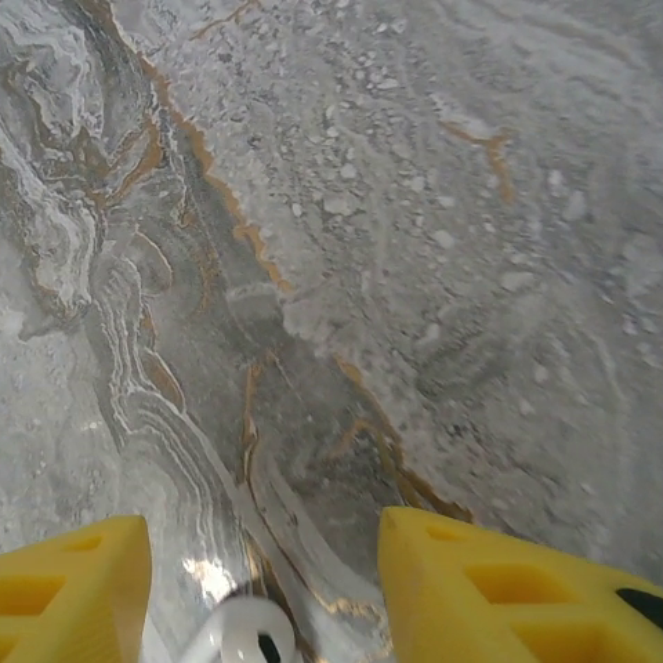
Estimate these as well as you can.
### the depth at the white earbud at [247, 638]? Reply in plain English.
That's 102 millimetres.

### Operator question: how far should I jog the arm left/right and up/down to center on the white earbud at [247, 638]? Reply in plain English.
3 millimetres to the left and 25 millimetres down, then it's aligned.

